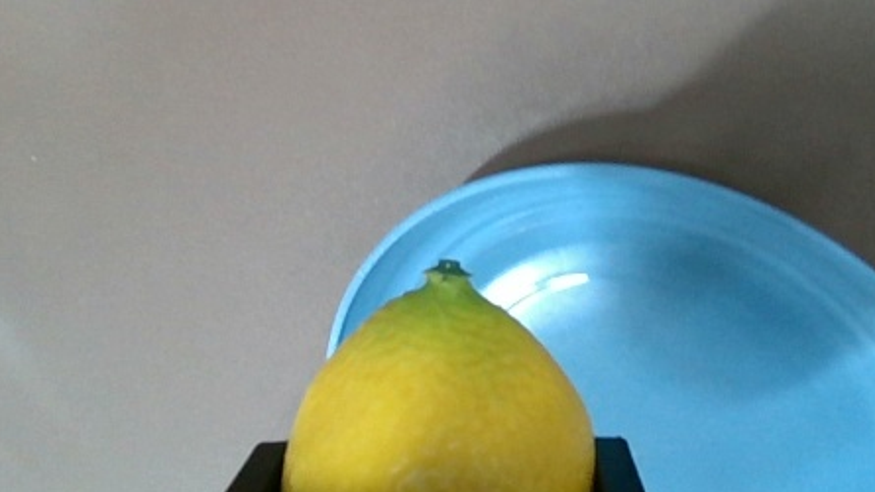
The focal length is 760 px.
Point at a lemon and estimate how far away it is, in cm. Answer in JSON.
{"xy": [435, 471], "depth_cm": 12.2}
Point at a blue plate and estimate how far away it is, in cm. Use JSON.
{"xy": [781, 365], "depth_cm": 20.2}
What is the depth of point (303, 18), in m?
0.242
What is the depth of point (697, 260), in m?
0.205
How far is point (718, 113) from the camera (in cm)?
19.7
